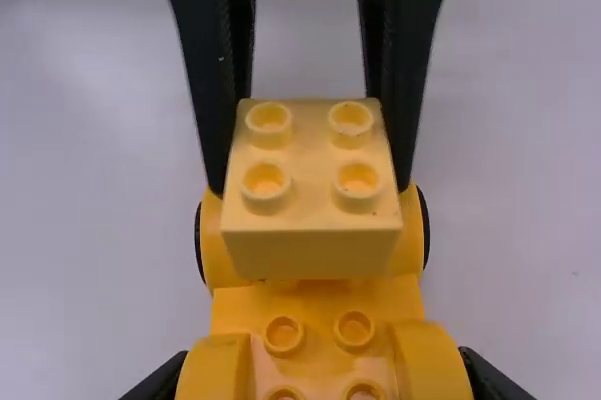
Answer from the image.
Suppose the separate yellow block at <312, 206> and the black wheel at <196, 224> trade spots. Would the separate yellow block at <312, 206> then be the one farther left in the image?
Yes.
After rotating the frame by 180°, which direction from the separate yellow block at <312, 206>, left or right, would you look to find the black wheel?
Right.
